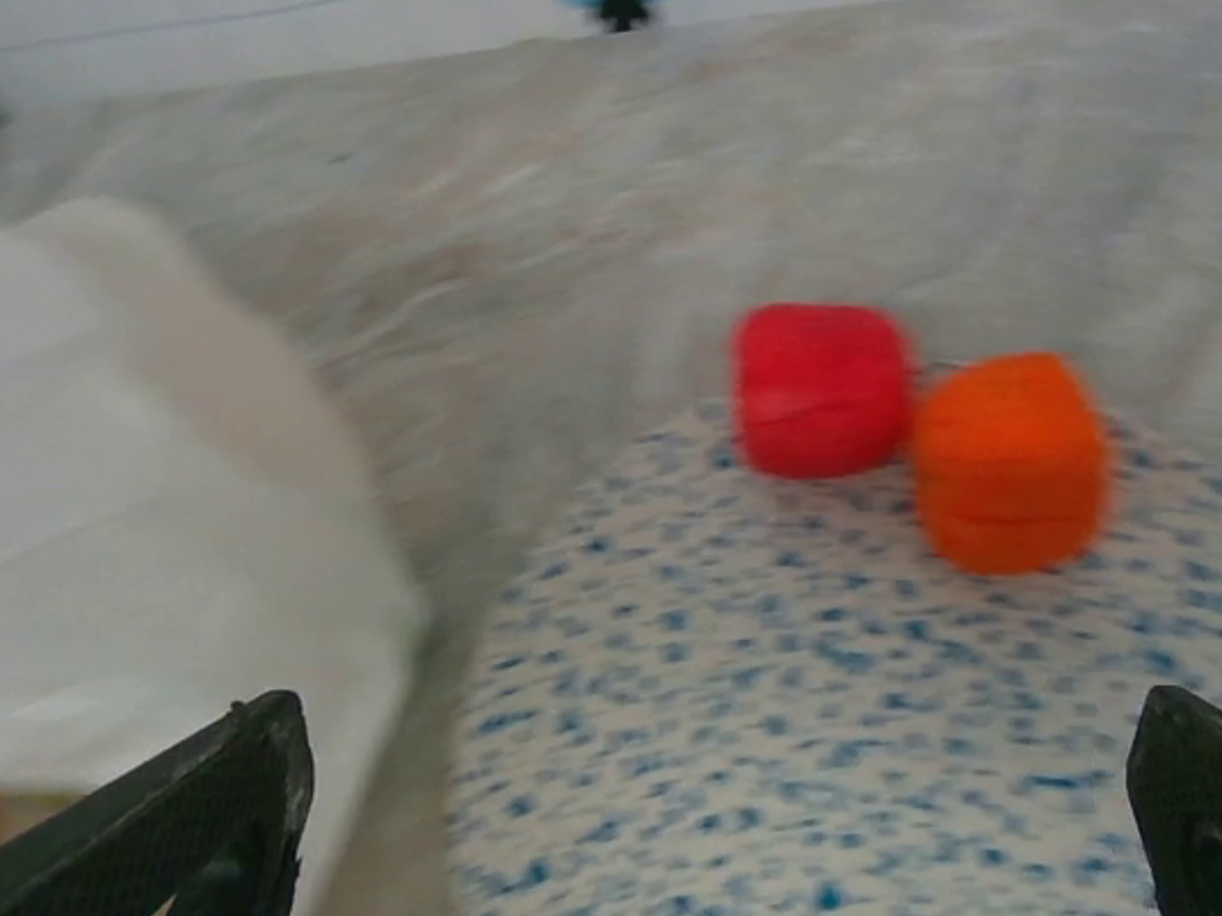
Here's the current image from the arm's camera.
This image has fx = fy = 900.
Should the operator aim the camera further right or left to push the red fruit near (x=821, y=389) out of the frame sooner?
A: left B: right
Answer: A
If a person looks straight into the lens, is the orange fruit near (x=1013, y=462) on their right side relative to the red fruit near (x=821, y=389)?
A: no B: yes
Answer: A
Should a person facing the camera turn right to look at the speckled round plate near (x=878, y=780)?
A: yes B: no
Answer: B
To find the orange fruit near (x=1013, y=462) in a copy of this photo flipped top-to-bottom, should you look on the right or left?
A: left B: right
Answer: B
